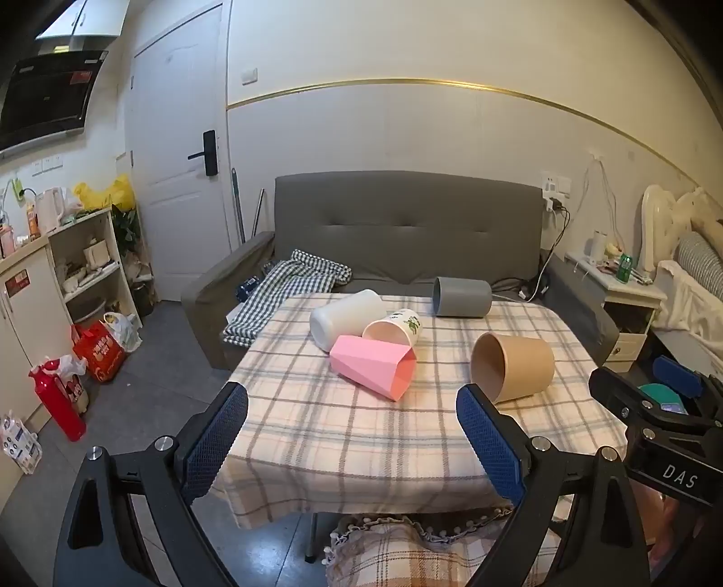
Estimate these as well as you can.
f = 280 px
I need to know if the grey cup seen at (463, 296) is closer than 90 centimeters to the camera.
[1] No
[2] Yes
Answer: 2
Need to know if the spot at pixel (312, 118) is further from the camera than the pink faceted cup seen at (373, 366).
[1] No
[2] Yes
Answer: 2
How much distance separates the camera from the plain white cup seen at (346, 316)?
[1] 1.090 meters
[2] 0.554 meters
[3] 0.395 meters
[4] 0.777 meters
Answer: 3
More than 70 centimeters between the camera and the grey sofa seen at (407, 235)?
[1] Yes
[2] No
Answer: 1
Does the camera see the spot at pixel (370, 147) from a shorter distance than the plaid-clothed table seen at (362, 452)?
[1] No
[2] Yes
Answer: 1
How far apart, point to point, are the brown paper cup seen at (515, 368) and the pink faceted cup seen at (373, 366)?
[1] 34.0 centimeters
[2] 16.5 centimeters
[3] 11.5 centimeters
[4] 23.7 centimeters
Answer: 2
